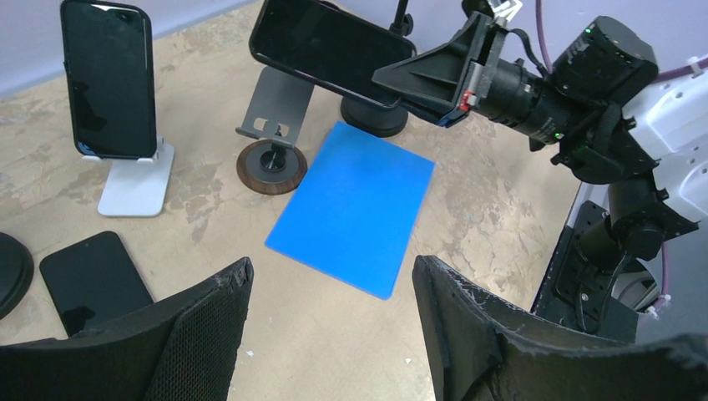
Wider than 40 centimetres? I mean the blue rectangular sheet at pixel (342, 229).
Nope.
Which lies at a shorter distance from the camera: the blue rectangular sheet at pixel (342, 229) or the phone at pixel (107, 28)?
The phone.
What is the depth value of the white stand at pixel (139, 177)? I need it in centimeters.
Approx. 43.0 centimetres.
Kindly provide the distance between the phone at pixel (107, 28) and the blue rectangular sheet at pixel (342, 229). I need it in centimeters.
Approx. 32.0 centimetres.
